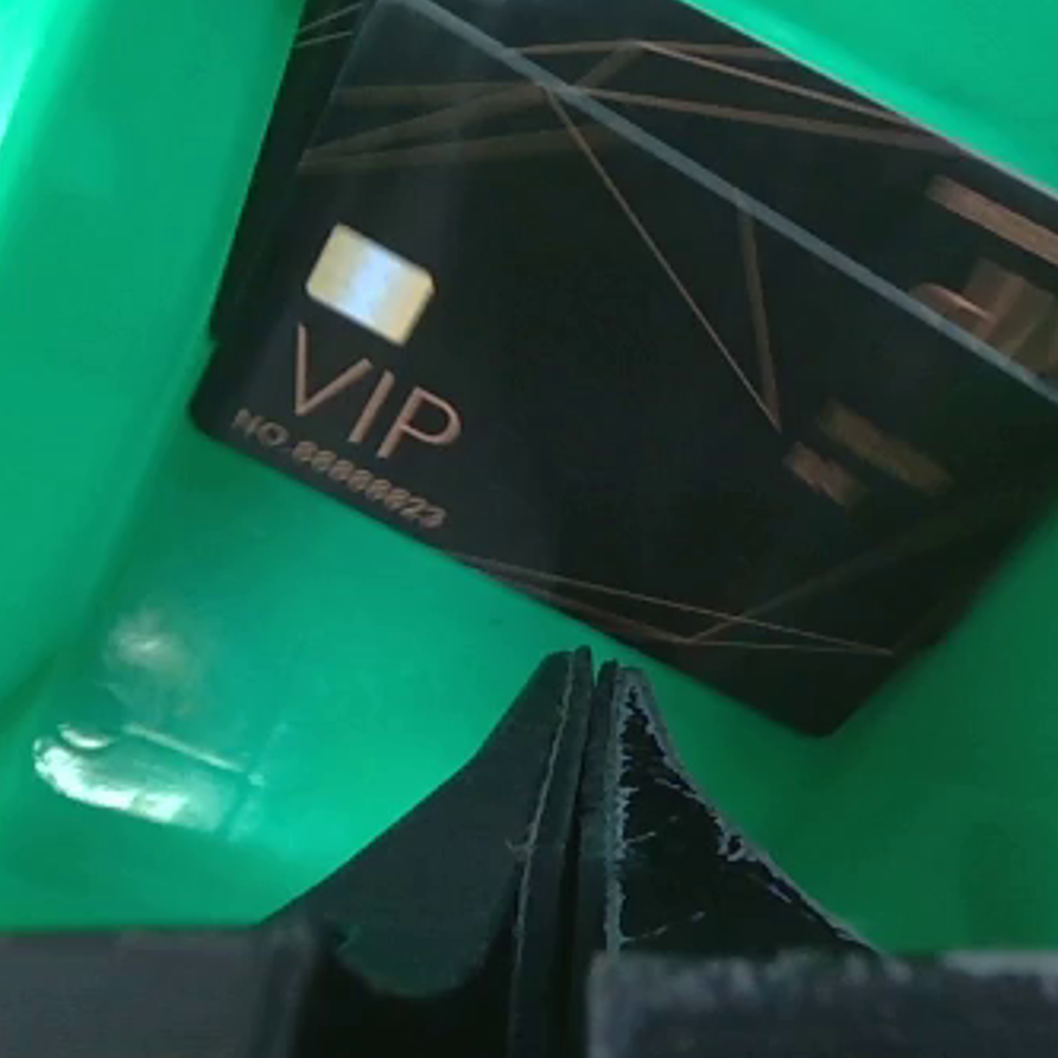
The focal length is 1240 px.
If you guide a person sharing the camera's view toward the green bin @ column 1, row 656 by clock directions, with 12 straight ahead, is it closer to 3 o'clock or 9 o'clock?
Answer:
9 o'clock
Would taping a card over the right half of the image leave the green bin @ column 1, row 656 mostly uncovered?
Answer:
yes
